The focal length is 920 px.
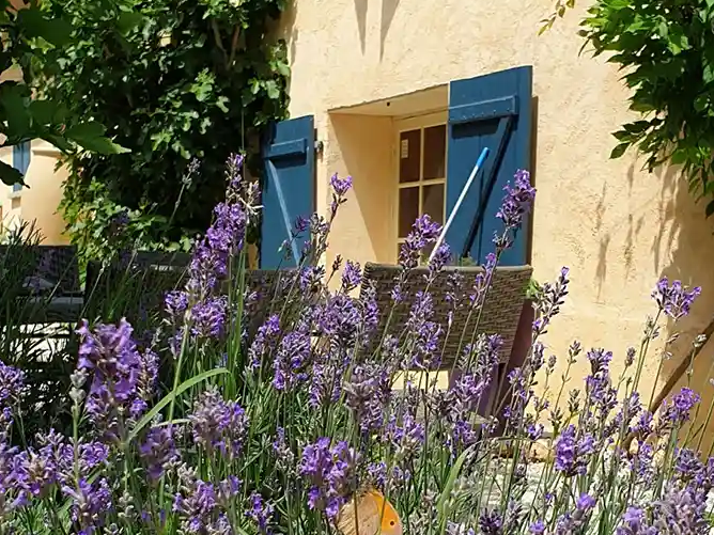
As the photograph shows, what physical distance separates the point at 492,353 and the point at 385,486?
1.84ft

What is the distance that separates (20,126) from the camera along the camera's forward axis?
6.11 ft

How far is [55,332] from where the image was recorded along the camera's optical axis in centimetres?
267

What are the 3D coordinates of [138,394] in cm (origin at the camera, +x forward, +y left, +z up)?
(133, 32, -18)

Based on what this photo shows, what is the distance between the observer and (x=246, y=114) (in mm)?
6699

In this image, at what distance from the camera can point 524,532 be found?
1.26 meters

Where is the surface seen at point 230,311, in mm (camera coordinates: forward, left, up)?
(1753, 242, -84)

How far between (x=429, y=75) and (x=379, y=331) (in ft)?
8.66

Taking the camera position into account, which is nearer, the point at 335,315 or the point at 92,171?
the point at 335,315

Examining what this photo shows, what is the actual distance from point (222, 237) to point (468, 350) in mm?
513

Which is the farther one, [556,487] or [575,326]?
[575,326]

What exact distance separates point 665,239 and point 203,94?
3930 mm

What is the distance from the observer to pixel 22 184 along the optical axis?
203cm

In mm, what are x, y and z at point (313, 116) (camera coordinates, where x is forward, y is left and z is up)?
(6046, 284, 990)

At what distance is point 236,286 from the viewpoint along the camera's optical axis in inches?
77.7

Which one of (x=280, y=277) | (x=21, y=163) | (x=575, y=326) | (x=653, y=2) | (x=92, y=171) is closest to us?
(x=280, y=277)

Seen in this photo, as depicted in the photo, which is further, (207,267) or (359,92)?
(359,92)

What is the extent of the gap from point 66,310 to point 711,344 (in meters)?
2.37

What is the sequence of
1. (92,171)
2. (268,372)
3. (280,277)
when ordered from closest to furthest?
1. (268,372)
2. (280,277)
3. (92,171)

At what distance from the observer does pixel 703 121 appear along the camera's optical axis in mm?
3083

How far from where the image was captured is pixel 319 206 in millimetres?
6003

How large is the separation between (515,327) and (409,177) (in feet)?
7.58

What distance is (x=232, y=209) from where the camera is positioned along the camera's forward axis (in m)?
1.82
